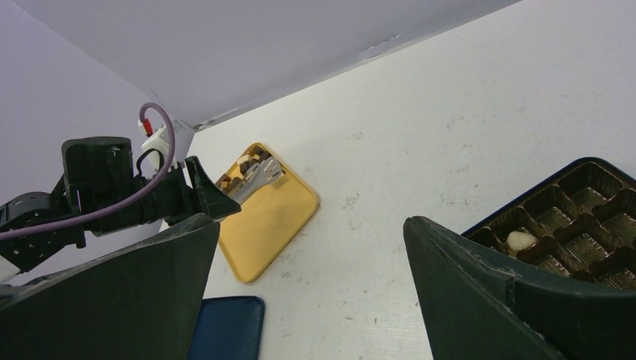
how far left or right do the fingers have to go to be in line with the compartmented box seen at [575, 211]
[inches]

11.8 inches right

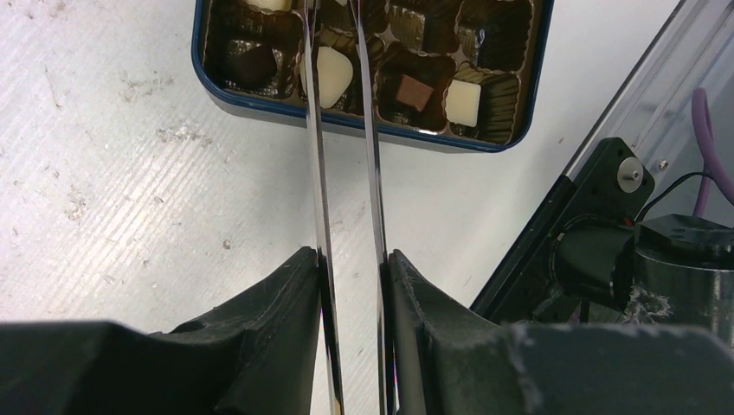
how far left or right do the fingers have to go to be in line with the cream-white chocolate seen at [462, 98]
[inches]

2.6 inches right

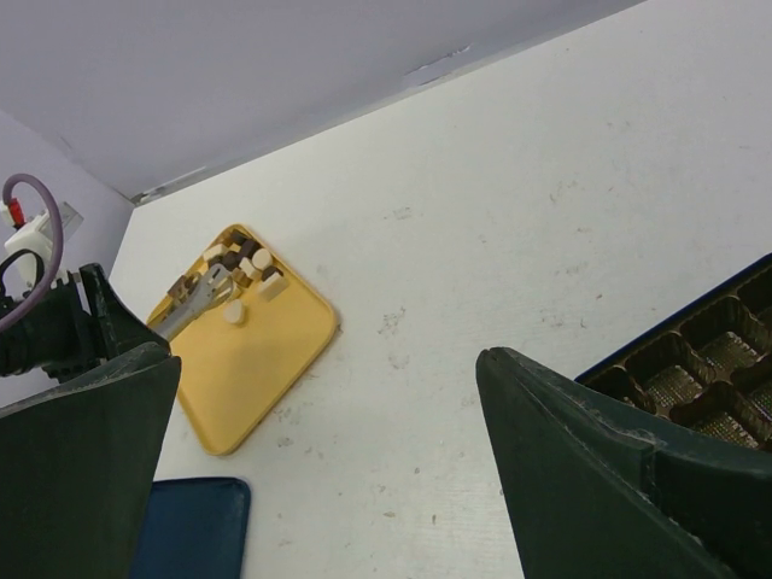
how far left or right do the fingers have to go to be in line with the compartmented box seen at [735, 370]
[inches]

10.4 inches right

